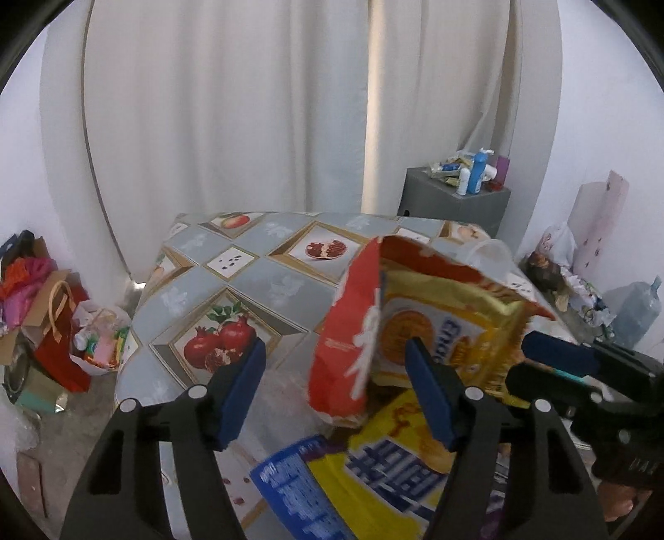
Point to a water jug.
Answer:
(637, 307)

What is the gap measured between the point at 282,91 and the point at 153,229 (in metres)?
0.766

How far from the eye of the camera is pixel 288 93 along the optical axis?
0.758 m

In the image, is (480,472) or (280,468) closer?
(480,472)

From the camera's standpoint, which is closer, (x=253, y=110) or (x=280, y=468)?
(x=280, y=468)

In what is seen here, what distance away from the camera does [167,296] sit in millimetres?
295

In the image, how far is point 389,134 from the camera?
0.858 metres

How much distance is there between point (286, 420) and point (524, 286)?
40.0 centimetres

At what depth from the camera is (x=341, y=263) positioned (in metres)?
0.360

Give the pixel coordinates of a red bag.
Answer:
[62,353]

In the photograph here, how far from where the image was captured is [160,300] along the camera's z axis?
0.945 feet

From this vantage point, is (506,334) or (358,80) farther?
(358,80)

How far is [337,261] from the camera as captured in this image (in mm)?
366

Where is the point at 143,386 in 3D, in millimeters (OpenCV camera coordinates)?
(-193, 108, 193)

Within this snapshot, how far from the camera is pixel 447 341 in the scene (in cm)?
14.9

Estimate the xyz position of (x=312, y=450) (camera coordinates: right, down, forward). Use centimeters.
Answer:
(-1.2, 9.8, 12.6)

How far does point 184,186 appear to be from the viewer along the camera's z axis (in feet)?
2.751

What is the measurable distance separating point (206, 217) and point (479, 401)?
540 millimetres

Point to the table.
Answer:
(265,286)

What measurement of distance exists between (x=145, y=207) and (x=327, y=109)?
81.4 centimetres
